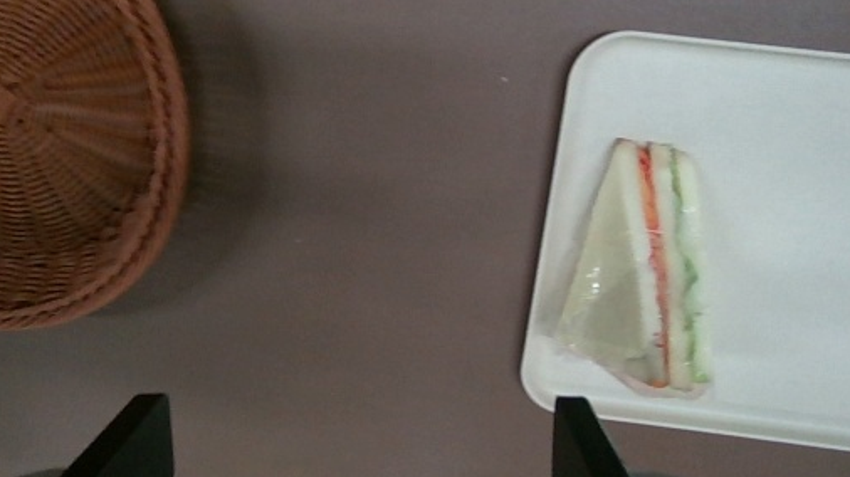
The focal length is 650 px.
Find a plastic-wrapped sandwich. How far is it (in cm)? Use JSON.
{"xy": [634, 308], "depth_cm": 35.8}
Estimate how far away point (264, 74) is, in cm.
41.9
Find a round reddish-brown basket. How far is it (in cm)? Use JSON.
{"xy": [32, 106], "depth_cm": 42.3}
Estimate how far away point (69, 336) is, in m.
0.495
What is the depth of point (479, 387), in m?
0.474
